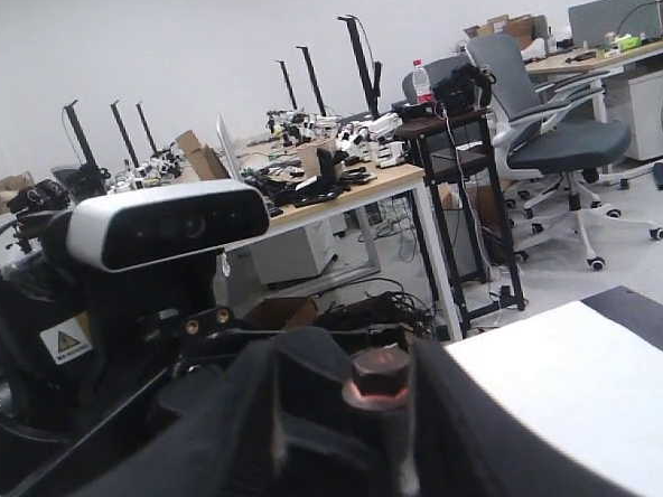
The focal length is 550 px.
Which one's nearer, the spot at (328, 3) or the spot at (496, 198)? Answer in a sentence. Between the spot at (328, 3) and the spot at (496, 198), the one more in the foreground is the spot at (496, 198).
distance the spot at (28, 74) and the spot at (496, 198)
Report lengths in metres. A rough figure will do. Answer in a sentence. The spot at (496, 198) lies at a distance from the spot at (28, 74) of about 3.2 meters.
the camera and the spot at (251, 6) less than 2 meters apart? No.
what depth is the spot at (147, 66) at
Report lengths in metres. A rough figure will do. Answer in a sentence. The estimated depth of the spot at (147, 66) from the camera is 3.7 meters.
